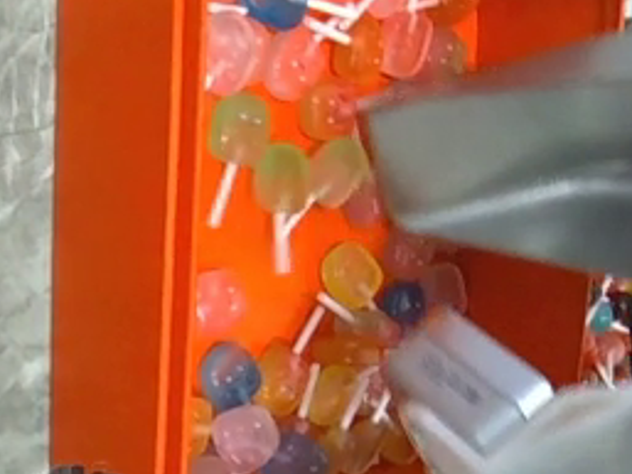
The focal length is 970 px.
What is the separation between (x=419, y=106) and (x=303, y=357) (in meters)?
0.089

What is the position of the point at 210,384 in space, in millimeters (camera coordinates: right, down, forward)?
(-33, 46, 302)

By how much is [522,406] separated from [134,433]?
0.094 metres

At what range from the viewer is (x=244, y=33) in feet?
0.963

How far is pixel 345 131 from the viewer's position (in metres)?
0.334

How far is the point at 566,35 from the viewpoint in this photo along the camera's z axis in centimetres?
36.4

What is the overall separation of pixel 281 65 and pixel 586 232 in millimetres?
110

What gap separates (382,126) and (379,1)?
41mm

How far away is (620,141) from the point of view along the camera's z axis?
1.018 ft

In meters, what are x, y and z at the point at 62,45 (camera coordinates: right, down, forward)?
(-0.068, -0.051, 0.259)

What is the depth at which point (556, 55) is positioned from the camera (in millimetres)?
307

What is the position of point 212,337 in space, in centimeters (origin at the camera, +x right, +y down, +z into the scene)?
(-3.3, 3.2, 30.5)

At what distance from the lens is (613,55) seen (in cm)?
29.4

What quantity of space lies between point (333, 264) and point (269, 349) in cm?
3.7

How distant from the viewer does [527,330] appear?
15.08 inches

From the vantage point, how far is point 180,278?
230 millimetres

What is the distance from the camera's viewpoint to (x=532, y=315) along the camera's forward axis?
0.381m
